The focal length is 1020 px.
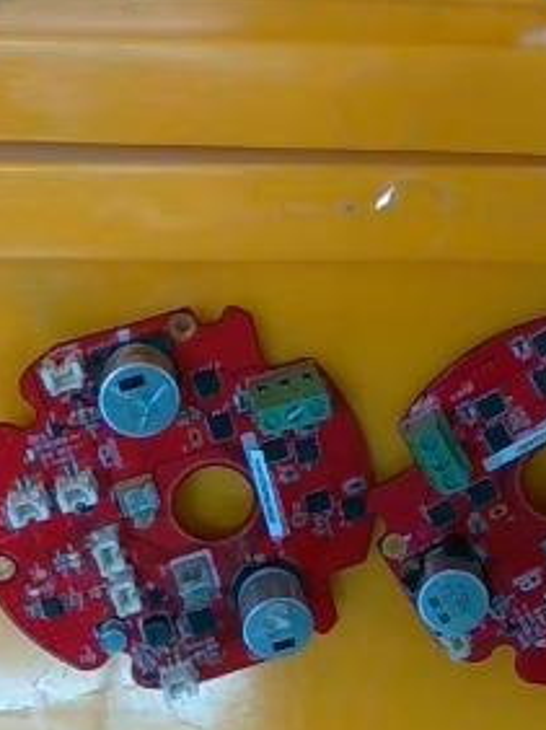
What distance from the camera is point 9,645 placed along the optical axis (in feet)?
0.852

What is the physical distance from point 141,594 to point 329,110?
132 mm

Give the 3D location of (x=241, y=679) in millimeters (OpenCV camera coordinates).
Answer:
(-8, 82, 262)

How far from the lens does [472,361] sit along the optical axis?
0.228 meters

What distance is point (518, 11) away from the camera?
0.204m

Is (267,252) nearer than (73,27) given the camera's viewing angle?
Yes

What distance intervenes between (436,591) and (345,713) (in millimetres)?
62

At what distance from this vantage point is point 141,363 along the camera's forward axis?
20.6 cm

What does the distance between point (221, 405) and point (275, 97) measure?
0.306ft

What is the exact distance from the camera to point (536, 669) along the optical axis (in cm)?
24.2

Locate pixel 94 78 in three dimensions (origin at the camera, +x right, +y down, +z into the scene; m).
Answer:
(-0.025, -0.040, 0.148)

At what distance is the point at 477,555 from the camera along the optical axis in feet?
0.775

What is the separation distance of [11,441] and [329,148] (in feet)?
0.360

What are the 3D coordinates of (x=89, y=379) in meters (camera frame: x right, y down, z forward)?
(-0.038, 0.003, 0.216)

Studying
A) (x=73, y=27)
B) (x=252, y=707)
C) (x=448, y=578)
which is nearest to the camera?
(x=73, y=27)

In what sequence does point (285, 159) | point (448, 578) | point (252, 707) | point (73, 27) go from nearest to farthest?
1. point (285, 159)
2. point (73, 27)
3. point (448, 578)
4. point (252, 707)

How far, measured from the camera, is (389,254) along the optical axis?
0.156 metres

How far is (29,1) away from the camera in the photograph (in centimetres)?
20.4

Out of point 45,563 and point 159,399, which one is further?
point 45,563

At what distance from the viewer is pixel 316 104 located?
0.148 metres

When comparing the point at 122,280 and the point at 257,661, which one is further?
the point at 257,661

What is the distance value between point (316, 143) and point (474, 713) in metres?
0.177

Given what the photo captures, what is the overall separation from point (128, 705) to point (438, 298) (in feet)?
0.440
